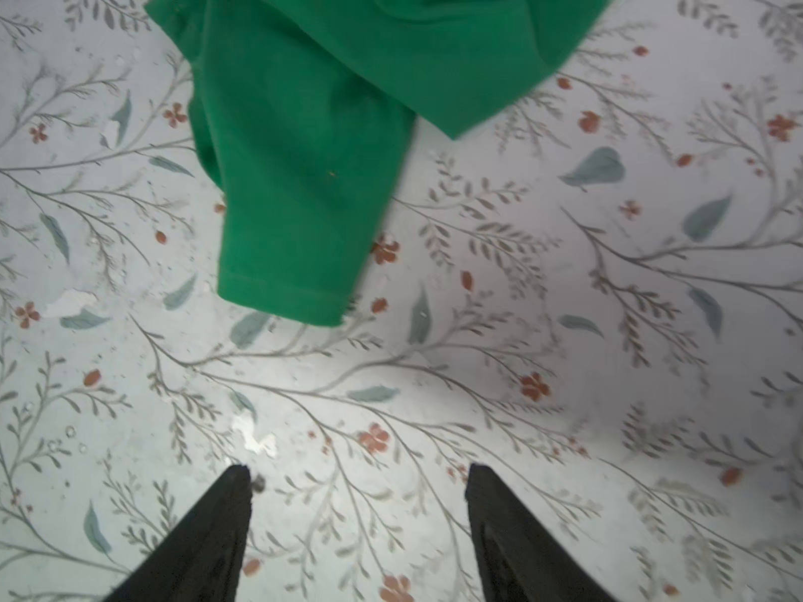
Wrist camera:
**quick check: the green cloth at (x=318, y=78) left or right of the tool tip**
Left.

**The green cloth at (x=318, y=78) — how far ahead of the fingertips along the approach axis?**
Approx. 13.6 cm.

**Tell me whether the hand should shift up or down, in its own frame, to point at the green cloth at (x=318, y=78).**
Up.

